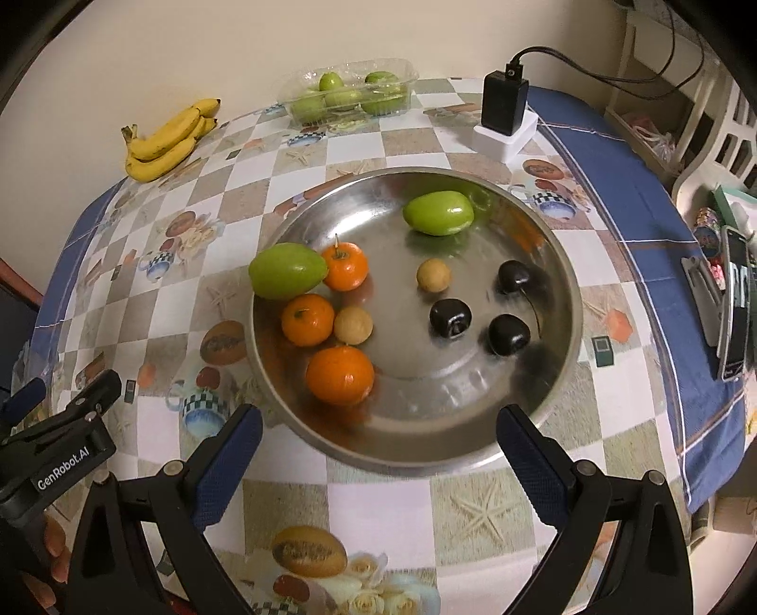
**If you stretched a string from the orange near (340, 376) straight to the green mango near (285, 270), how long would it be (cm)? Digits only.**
7.5

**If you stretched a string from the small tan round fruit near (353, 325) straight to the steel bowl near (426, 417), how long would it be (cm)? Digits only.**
7.6

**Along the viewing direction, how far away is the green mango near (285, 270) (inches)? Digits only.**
6.9

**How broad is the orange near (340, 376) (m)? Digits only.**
0.041

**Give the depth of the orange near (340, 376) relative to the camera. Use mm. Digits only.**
163

